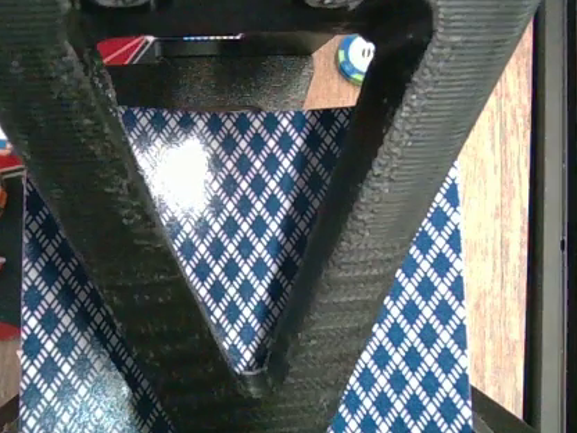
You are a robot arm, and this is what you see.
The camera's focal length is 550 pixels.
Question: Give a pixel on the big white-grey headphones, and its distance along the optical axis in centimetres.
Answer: The camera can't see the big white-grey headphones from here.

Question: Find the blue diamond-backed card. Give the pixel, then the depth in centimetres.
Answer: <210, 213>, 7.4 cm

